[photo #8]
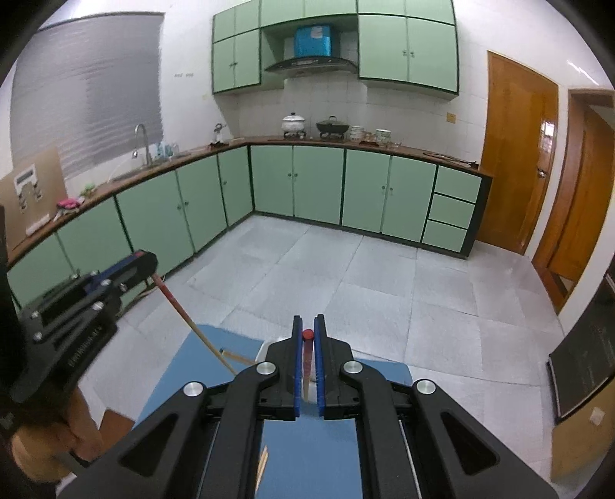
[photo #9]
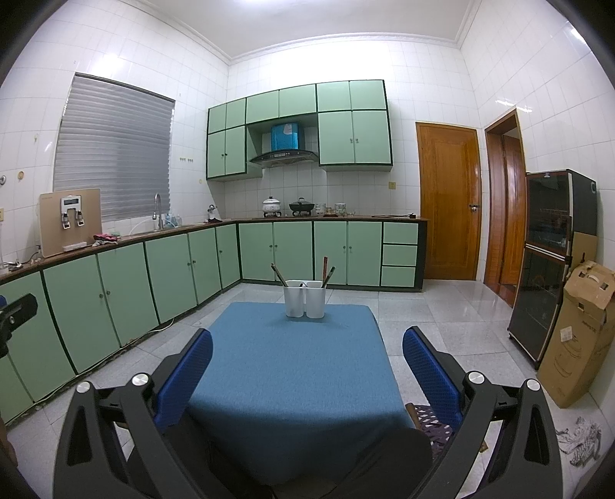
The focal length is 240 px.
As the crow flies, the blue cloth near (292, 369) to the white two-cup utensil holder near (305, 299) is 0.31 m.
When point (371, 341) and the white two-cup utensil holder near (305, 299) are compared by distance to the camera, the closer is point (371, 341).
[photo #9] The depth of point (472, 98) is 2.02 m.
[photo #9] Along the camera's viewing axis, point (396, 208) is 2.71 m out.
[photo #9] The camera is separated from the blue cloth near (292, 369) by 0.56 m.
